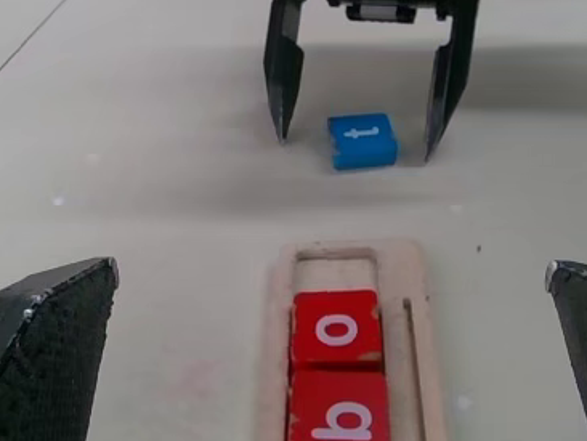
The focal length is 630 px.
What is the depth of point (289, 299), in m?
0.238
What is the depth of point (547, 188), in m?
0.273
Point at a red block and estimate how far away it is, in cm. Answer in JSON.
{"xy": [337, 408], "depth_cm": 20.1}
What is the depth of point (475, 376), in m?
0.212
